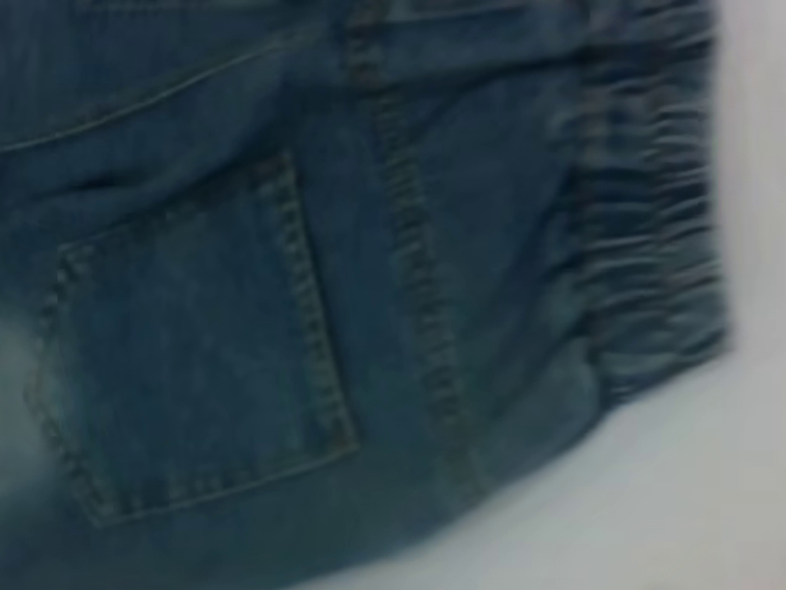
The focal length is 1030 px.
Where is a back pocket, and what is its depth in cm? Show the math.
Pixel: (185, 387)
Opposite edges: (140, 221), (228, 494)
Span in pixels = sqrt((228 - 140)**2 + (494 - 221)**2) = 287 px
Actual span ~ 11.8 cm
Depth = focal length * actual span / span in pixels = 1030 * 11.8 / 287 = 42.3 cm
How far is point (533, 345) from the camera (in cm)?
34.6
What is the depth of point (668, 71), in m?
0.348
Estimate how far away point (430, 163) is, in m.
0.367
